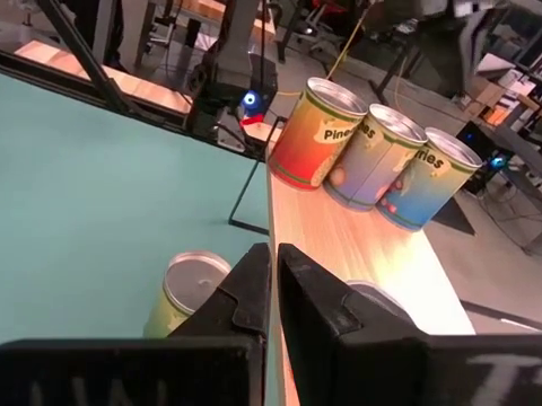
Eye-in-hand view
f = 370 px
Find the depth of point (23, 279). 0.348 m.
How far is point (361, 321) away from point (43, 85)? 0.699 m.
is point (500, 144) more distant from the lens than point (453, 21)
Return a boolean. True
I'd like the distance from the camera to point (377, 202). 0.430 m.
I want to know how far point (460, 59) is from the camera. 0.338 m.
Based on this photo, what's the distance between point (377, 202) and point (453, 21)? 0.192 m.
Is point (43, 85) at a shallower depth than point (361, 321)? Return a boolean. False
